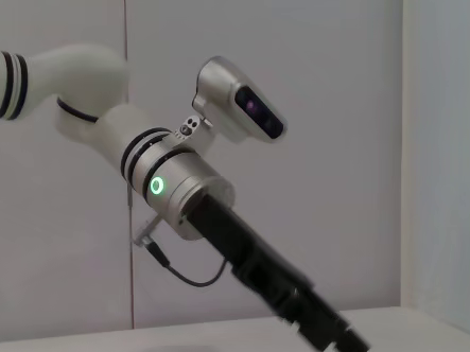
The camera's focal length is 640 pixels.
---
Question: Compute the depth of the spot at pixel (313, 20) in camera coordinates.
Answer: 0.914 metres

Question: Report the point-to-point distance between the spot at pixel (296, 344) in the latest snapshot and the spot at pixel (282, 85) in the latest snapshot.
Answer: 0.355 metres

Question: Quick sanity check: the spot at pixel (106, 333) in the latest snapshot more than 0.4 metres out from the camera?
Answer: Yes

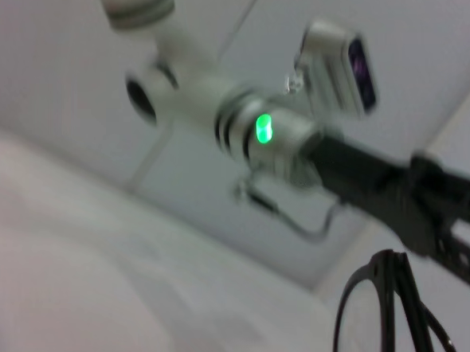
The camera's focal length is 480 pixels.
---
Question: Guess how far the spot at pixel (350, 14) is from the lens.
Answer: 0.758 metres

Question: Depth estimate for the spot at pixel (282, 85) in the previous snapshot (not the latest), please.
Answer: 0.915 metres

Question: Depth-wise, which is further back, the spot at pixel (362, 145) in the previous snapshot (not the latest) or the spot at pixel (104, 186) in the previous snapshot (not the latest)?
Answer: The spot at pixel (362, 145) in the previous snapshot (not the latest)

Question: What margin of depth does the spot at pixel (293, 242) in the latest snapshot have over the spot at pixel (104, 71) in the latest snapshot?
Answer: 0.198 metres

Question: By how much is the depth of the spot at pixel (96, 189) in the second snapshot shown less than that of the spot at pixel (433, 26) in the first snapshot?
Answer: 0.199 metres

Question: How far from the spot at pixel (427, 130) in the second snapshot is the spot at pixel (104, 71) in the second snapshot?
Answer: 0.571 metres

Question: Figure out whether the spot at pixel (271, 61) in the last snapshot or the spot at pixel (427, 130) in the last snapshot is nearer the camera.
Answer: The spot at pixel (271, 61) in the last snapshot

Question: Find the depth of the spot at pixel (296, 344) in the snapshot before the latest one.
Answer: 0.845 metres

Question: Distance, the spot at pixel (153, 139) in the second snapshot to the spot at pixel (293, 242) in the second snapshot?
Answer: 0.331 metres

